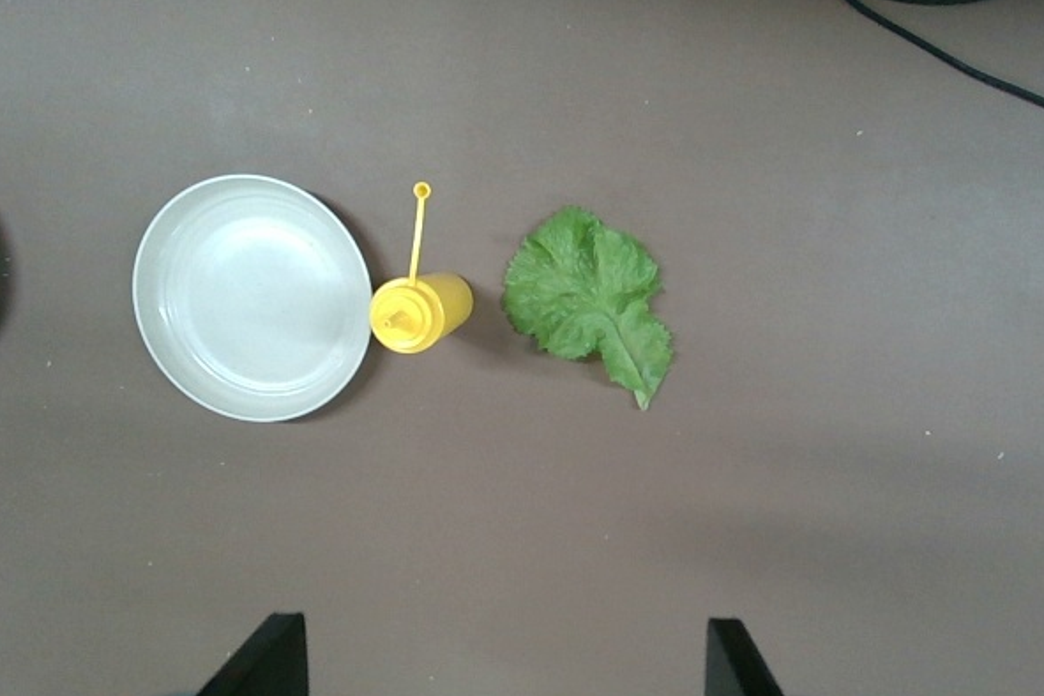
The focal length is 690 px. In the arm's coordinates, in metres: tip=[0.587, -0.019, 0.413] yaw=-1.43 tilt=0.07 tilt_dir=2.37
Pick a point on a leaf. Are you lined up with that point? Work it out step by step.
Leaf: pixel (582, 279)
Spot straight below the gripper: (565, 378)
Error right in the picture ≈ 0.014 m
Error up in the picture ≈ 0.081 m
Picture right, in the arm's axes = (cos(yaw), sin(yaw)) = (cos(-1.43), sin(-1.43)) = (0.140, -0.990)
Picture up, in the arm's axes = (-sin(yaw), cos(yaw)) = (0.990, 0.140)
Move = error right × picture right + error up × picture up = 0.014 × (0.140, -0.990) + 0.081 × (0.990, 0.140) = (0.082, -0.003) m
New position = tip + move = (0.587, -0.019) + (0.082, -0.003) = (0.669, -0.022) m
Distance to move = √(0.082² + (-0.003)²) = 0.082 m
Lined up (within 0.02 m)? 0.082 ≥ 0.02, so no
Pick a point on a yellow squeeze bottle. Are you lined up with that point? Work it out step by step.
Yellow squeeze bottle: pixel (417, 310)
Spot straight below the gripper: (565, 378)
Error right in the picture ≈ -0.084 m
Error up in the picture ≈ 0.064 m
Picture right, in the arm's axes = (cos(yaw), sin(yaw)) = (cos(-1.43), sin(-1.43)) = (0.140, -0.990)
Picture up, in the arm's axes = (-sin(yaw), cos(yaw)) = (0.990, 0.140)
Move = error right × picture right + error up × picture up = -0.084 × (0.140, -0.990) + 0.064 × (0.990, 0.140) = (0.052, 0.092) m
New position = tip + move = (0.587, -0.019) + (0.052, 0.092) = (0.639, 0.073) m
Distance to move = √(0.052² + 0.092²) = 0.106 m
Lined up (within 0.02 m)? 0.106 ≥ 0.02, so no
